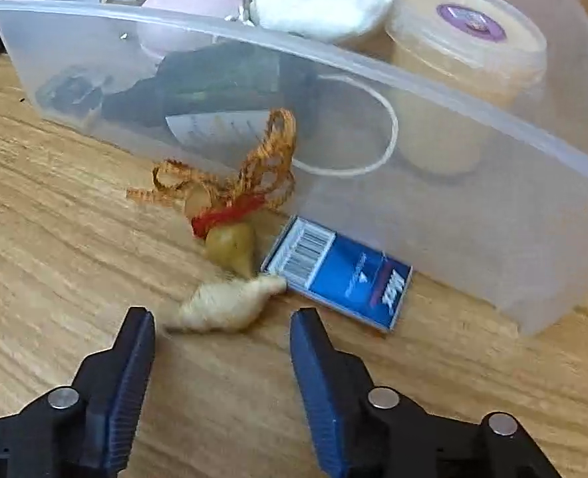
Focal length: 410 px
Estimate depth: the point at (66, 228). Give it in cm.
14.3
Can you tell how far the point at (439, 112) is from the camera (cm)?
8.9
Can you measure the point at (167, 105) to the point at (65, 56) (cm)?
4.9
